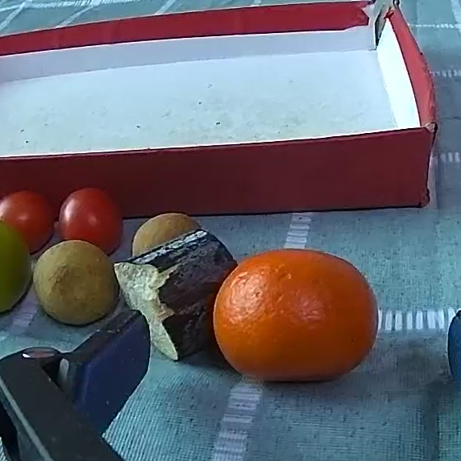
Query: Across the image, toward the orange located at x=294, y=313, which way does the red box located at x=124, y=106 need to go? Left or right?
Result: right
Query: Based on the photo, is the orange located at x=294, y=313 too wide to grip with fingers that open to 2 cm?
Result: yes
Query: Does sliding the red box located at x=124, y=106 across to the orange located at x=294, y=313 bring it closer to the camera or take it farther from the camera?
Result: closer
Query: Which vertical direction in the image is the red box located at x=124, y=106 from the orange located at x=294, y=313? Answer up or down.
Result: up
